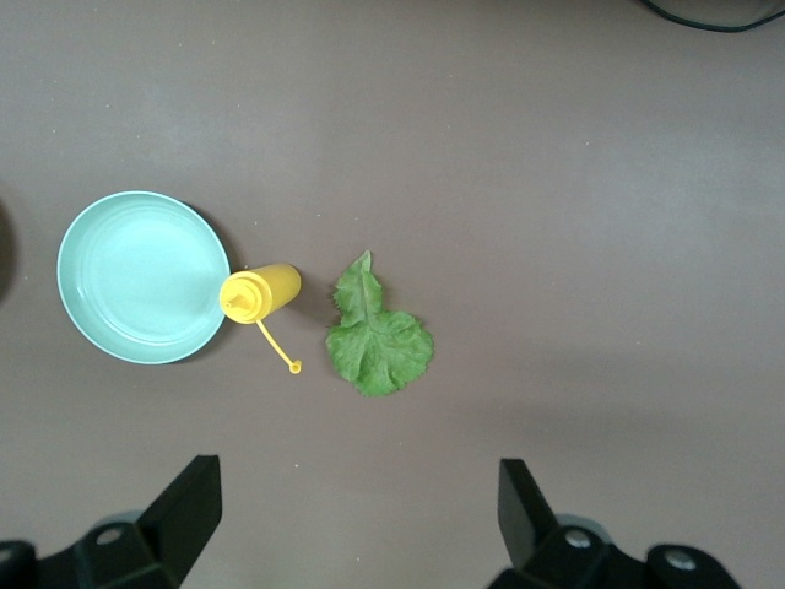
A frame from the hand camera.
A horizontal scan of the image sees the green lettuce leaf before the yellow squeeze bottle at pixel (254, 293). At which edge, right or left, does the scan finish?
left

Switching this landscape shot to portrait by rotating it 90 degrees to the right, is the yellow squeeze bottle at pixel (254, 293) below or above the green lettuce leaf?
above

